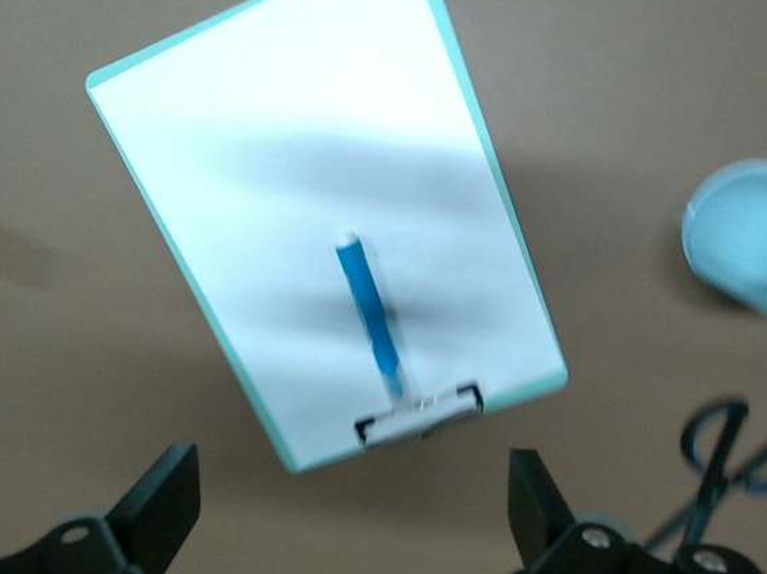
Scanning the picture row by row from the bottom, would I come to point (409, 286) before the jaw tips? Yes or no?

No

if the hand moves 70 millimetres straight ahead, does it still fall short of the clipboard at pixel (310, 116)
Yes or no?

Yes

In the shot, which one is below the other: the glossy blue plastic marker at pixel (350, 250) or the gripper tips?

The gripper tips

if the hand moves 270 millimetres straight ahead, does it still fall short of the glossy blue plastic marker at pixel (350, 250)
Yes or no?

No

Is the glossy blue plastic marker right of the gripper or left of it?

Left

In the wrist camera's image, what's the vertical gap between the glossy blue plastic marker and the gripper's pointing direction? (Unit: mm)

51 millimetres up

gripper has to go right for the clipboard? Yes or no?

No

